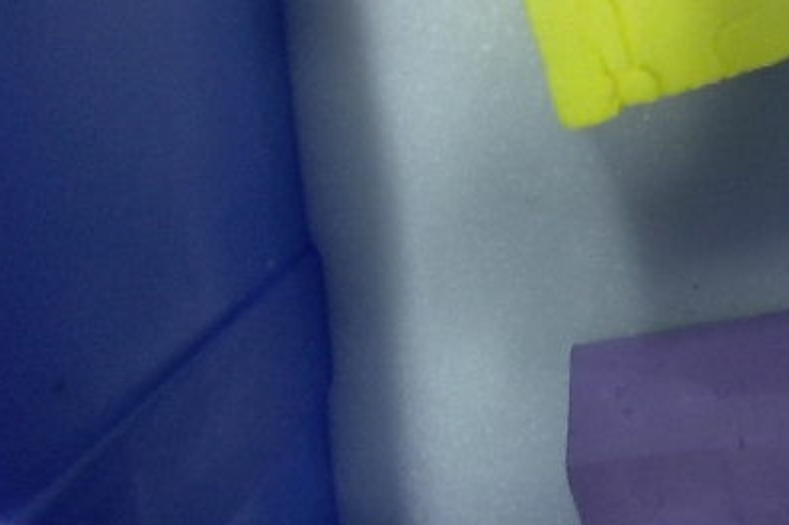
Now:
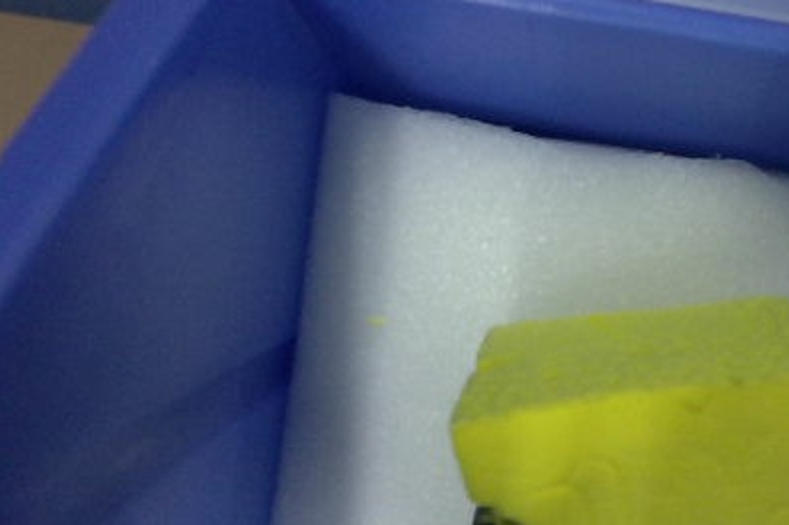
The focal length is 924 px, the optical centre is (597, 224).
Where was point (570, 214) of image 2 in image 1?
out of view
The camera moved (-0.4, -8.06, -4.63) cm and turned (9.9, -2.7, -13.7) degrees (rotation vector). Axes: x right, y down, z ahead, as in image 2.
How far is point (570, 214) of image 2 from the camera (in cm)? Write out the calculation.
In image 1: out of view, so can't triangulate
Depth by eye ~ 20.1 cm
